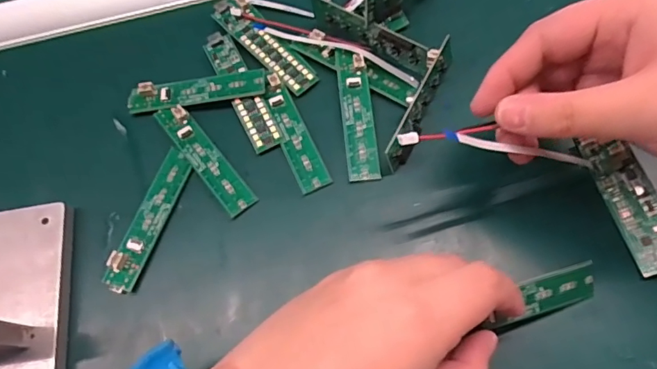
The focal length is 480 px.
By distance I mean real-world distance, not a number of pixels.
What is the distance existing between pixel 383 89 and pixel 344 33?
0.042 meters

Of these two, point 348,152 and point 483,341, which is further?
point 348,152

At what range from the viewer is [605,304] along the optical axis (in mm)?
233

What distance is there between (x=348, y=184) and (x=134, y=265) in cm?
12.0

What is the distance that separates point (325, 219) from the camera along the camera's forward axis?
0.258 meters

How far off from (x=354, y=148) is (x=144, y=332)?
14.6cm

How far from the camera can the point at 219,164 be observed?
272 mm

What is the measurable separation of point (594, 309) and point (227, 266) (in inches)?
7.18

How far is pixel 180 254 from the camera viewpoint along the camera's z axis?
0.846 ft

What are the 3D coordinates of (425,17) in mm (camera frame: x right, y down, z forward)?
(63, -110, 316)

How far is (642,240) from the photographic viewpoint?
0.235 metres

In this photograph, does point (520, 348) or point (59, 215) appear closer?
point (520, 348)

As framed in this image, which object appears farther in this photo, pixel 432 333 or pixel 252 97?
pixel 252 97

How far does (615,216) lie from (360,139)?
0.137 m

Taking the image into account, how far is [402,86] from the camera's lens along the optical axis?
0.284 metres

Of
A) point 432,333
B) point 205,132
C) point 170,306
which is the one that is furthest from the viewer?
point 205,132

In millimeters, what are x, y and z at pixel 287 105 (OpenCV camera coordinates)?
(-24, -47, 283)

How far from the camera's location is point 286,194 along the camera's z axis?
0.263 metres

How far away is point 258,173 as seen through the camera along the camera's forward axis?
269mm

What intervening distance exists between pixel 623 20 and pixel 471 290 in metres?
0.118

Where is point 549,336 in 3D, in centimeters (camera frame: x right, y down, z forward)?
(10.4, 7.1, 22.7)

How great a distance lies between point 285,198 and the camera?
262 millimetres

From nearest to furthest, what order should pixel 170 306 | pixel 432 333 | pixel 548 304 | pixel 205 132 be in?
pixel 432 333 < pixel 548 304 < pixel 170 306 < pixel 205 132
